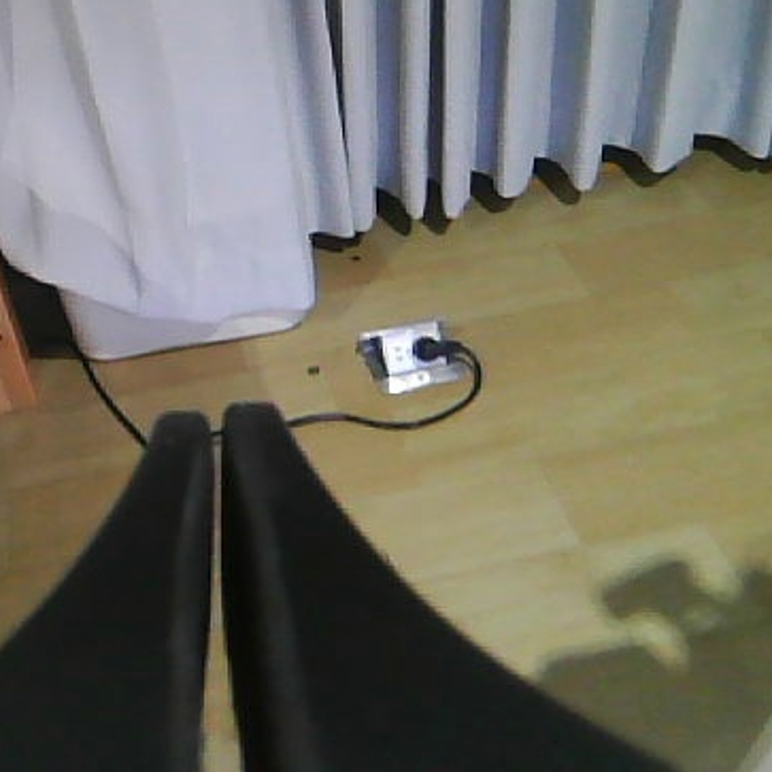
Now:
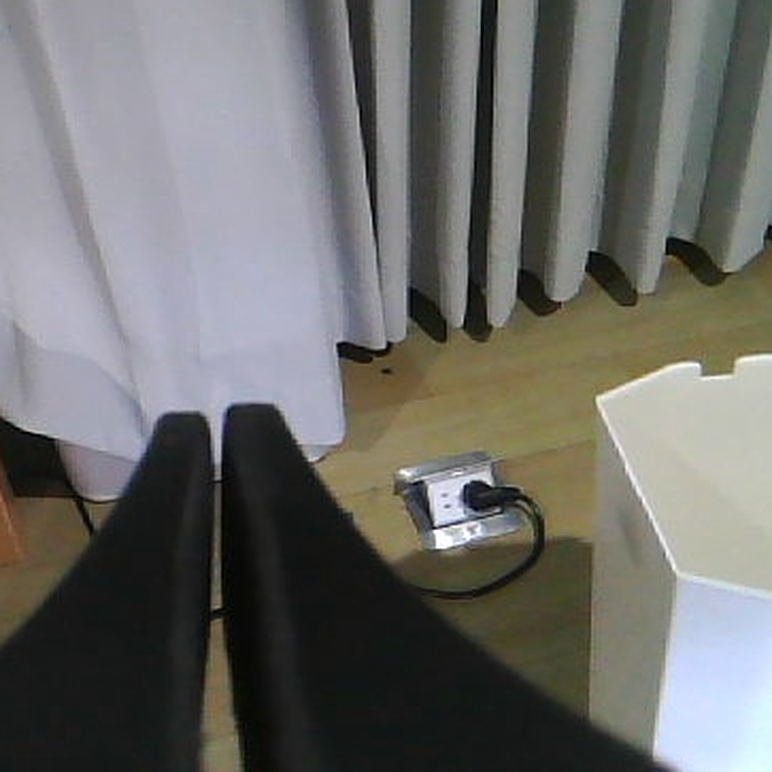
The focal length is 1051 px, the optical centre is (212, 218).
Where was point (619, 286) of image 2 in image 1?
[563, 186]
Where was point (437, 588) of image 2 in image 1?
[388, 419]
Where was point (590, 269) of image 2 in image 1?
[537, 171]
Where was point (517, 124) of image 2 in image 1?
[466, 30]
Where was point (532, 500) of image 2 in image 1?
[472, 352]
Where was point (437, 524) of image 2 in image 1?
[390, 372]
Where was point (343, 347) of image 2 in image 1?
[317, 237]
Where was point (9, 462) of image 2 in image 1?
[26, 325]
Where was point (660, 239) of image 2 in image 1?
[597, 143]
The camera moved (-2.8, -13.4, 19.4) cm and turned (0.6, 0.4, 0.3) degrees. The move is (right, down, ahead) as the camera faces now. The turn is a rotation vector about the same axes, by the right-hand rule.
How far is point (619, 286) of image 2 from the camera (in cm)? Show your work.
Match in image 1: (563, 186)
Lens distortion: small
Without the rotation = (563, 186) rotated by (-0.6, -0.4, -0.3) degrees = (555, 195)
Disparity in y = 195 - 286 = -91 px
Pixels from centre = 195 - 218 = -23 px
Depth = (focal length * move down - pixels from centre * move ahead) / disparity = (1051 * (-13.4) - (-23) * 19.4) / (-91) = (-14083.4 - (-446.2)) / (-91) = -13637.2 / (-91) = 149.9 cm
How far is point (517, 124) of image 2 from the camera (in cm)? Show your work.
Match in image 1: (466, 30)
Lens distortion: small
Without the rotation = (466, 30) rotated by (-0.6, -0.4, -0.3) degrees = (457, 40)
Disparity in y = 40 - 124 = -84 px
Pixels from centre = 40 - 218 = -178 px
Depth = (focal length * move down - pixels from centre * move ahead) / disparity = (1051 * (-13.4) - (-178) * 19.4) / (-84) = (-14083.4 - (-3453.2)) / (-84) = -10630.2 / (-84) = 126.6 cm
